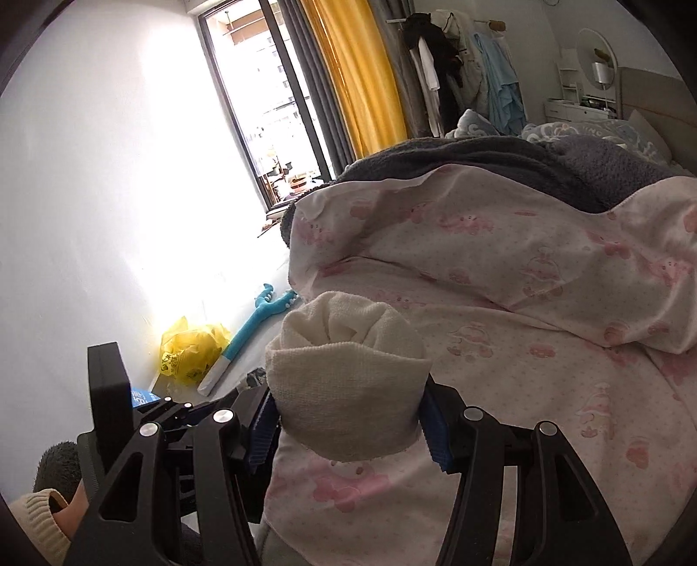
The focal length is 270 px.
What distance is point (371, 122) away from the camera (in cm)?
160.0

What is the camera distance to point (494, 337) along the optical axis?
252 millimetres

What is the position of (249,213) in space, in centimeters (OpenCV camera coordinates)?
(-80.5, -66.3, 203.6)

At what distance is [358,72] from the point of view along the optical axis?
1.379 metres

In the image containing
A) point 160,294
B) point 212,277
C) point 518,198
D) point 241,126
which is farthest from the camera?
point 241,126

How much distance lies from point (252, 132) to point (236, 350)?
203.8cm

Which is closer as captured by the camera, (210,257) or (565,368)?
(565,368)

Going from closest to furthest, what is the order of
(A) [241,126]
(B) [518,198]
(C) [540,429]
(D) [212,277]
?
(C) [540,429] → (B) [518,198] → (D) [212,277] → (A) [241,126]

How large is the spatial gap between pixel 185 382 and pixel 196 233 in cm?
86.4

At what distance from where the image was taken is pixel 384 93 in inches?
58.39

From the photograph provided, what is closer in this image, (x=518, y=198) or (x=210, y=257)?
(x=518, y=198)

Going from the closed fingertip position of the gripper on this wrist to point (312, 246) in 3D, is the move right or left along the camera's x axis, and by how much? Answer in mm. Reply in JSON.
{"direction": "left", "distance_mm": 55}

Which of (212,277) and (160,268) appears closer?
(160,268)

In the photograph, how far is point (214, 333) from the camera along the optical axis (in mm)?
995

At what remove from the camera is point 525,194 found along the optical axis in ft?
0.934

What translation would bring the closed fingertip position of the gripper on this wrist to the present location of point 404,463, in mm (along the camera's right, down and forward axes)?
(42, 93, 41)

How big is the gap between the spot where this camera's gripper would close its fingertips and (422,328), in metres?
0.174

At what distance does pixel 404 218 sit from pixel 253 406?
32.8 cm

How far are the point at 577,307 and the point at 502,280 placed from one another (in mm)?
98

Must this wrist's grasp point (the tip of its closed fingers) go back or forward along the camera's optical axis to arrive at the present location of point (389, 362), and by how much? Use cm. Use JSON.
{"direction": "back", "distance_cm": 3.4}

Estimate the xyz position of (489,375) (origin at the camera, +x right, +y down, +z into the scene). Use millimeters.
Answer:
(132, 76, 217)

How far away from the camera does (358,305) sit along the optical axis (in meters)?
0.114

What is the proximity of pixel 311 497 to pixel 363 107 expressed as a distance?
79.16 inches

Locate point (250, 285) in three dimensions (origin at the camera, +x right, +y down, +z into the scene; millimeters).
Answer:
(-550, -44, 1455)

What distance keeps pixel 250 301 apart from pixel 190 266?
396 millimetres

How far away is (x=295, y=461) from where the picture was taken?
204 millimetres

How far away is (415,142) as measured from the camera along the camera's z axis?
385 mm
